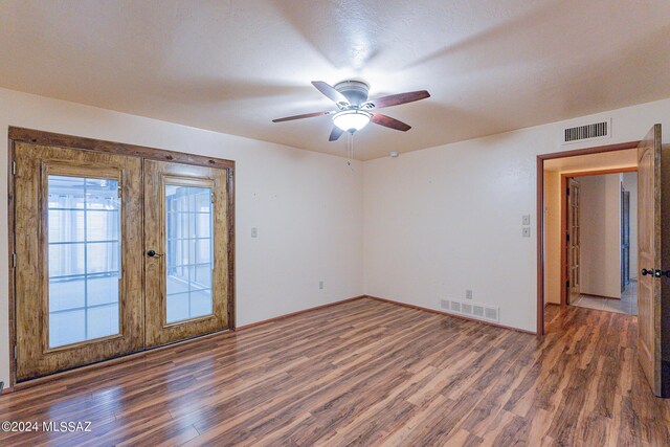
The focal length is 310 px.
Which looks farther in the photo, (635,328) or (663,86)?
(635,328)

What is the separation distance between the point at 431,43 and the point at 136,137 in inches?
116

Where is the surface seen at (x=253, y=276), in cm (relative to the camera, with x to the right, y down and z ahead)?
(-108, 71, 409)

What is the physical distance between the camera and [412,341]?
3.51m

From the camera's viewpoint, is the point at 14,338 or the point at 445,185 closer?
the point at 14,338

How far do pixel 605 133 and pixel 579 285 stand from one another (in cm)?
365

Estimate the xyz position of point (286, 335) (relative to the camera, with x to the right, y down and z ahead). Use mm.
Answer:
(-590, 1358, 3736)

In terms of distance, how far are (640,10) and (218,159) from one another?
147 inches

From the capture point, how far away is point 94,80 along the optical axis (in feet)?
7.84

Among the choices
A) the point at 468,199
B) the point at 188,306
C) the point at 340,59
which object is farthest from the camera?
the point at 468,199

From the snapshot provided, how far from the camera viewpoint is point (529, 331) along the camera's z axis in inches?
147

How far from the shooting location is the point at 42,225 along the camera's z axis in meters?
2.69

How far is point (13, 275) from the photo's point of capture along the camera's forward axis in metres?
2.56

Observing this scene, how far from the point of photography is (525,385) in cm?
256

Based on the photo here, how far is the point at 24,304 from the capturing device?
2621 mm

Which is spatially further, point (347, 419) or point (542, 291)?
point (542, 291)

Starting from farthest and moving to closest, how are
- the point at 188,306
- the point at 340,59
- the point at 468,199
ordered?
the point at 468,199
the point at 188,306
the point at 340,59

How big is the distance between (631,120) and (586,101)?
2.01 feet

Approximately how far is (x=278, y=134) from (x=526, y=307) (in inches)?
146

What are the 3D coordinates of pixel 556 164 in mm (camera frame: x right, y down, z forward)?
(3354, -888, 4668)

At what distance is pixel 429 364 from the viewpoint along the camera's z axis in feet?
9.65

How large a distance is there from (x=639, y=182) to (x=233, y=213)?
437 cm

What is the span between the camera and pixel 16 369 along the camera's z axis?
257 cm
